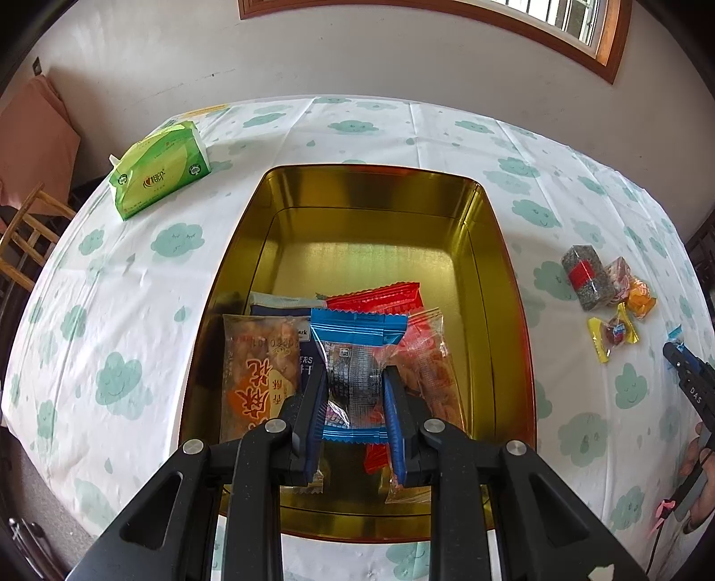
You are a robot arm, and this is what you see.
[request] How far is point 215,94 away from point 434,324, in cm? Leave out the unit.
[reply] 139.6
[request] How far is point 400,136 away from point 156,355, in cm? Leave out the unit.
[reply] 36.6
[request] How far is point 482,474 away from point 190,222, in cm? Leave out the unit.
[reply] 30.2
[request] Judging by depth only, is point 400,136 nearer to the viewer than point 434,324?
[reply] No.
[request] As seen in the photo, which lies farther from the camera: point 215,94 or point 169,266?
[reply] point 215,94
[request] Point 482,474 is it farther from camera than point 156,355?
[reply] No.
